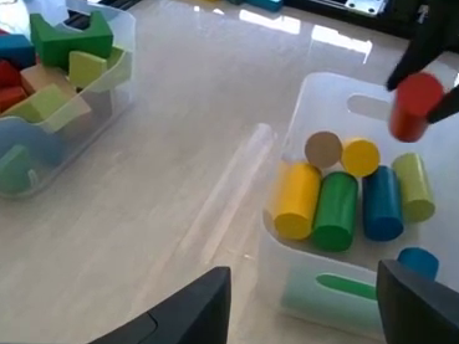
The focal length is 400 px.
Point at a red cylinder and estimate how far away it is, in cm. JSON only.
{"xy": [416, 103], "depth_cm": 24.7}
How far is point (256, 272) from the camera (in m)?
0.300
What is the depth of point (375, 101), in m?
0.343
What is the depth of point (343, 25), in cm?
60.1
